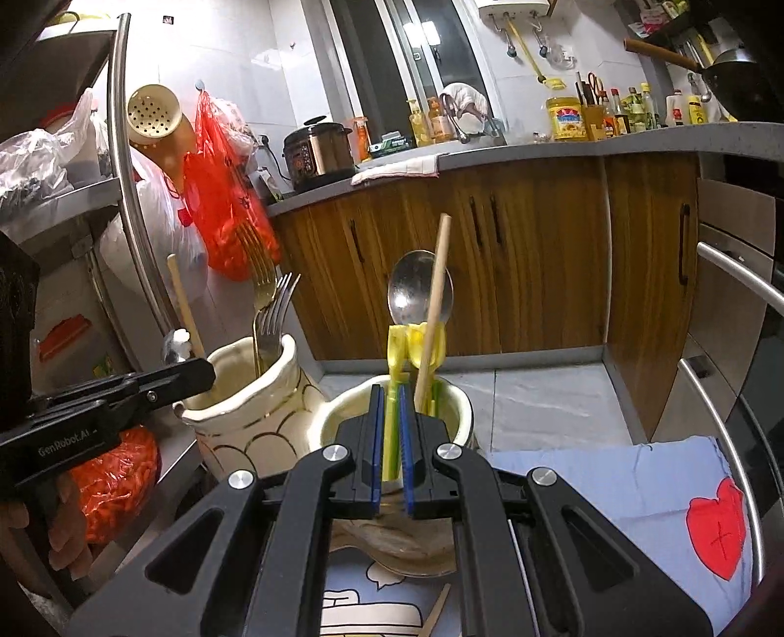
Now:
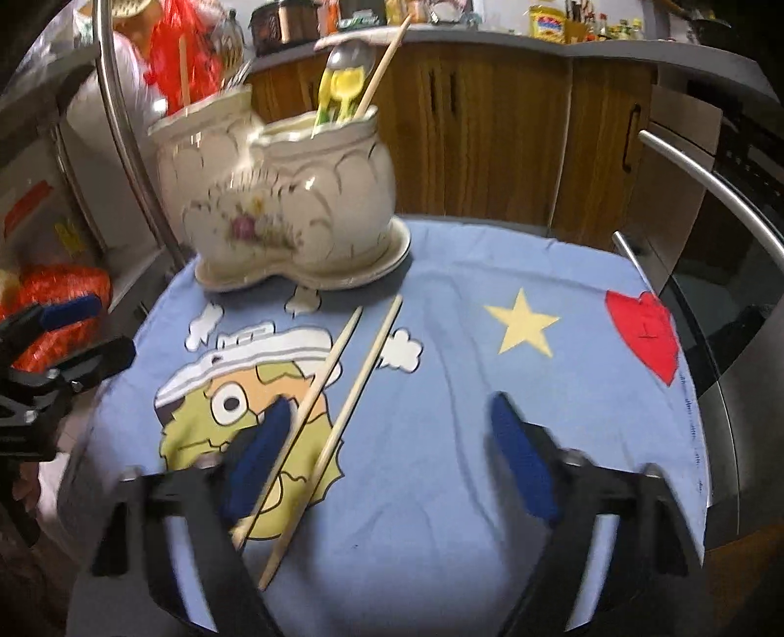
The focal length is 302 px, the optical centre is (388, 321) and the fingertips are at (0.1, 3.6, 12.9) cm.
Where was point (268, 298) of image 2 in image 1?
[347, 565]
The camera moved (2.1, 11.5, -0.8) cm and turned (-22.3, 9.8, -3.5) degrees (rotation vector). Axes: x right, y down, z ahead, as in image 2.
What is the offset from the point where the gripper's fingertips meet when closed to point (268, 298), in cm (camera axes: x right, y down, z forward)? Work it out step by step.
Same point in image 1: (347, 565)
Lens distortion: too large to triangulate
Depth ≈ 22.1 cm
Right of the camera ≈ -9.3 cm
Down from the camera ≈ -1.8 cm
From the fingertips = (right, down, depth) - fingertips = (-9.3, -1.8, 22.1) - (0.1, 3.6, 12.9) = (-9.4, -5.4, 9.2) cm
Between the fingers? no
